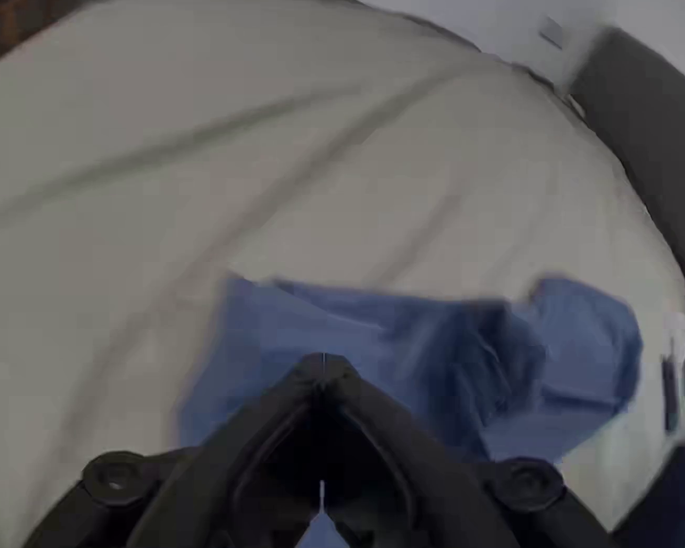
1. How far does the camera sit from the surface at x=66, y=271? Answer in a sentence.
It's roughly 6.8 in from the lens.
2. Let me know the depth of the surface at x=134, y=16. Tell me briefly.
Roughly 20.2 in from the viewpoint.
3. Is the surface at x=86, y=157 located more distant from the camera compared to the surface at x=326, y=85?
nope
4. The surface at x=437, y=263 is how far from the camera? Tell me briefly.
Estimated at 9.7 in.
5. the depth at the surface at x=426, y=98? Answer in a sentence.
I'd estimate 15.8 in.
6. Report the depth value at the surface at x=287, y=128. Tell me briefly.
Approximately 11.9 in.
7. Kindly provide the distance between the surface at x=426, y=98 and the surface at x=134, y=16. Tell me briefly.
Roughly 36.5 in.
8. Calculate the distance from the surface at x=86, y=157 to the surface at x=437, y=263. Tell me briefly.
15.1 in
